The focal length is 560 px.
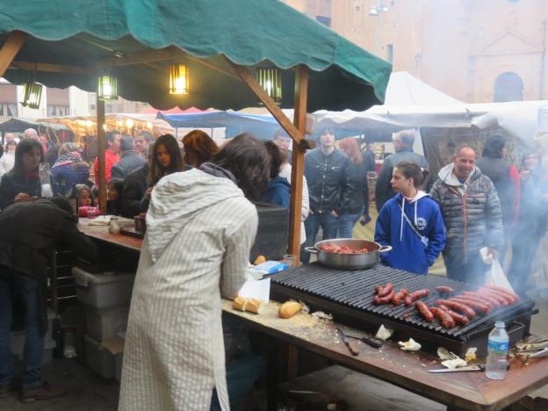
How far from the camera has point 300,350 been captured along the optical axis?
4298 millimetres

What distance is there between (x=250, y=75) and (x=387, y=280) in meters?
1.77

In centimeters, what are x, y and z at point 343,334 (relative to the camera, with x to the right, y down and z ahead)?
(39, 71, 313)

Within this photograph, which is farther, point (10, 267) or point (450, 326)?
point (10, 267)

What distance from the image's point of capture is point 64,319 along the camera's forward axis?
17.8 ft

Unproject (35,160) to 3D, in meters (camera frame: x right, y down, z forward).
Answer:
(-2.58, -0.49, 6.10)

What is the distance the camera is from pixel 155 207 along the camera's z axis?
2.78 metres

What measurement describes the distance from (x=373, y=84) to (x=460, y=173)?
1.65 m

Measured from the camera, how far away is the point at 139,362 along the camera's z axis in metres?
2.81

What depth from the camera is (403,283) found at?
12.2 ft

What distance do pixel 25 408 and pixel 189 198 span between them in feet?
9.06

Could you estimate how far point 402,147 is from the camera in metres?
8.49

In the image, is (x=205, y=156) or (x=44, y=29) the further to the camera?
(x=205, y=156)

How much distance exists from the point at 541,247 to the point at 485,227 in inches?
122

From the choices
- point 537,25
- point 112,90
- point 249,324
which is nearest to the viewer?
point 249,324

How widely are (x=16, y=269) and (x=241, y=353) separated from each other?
1.80m

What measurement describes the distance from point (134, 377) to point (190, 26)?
2.02 m

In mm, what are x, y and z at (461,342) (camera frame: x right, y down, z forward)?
(909, 666, 2740)

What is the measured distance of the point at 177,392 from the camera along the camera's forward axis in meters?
2.65

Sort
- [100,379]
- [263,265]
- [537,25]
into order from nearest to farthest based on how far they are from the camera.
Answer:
1. [263,265]
2. [100,379]
3. [537,25]

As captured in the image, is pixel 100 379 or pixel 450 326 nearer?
pixel 450 326

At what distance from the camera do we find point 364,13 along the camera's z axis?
970 inches

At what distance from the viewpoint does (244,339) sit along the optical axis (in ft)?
13.9
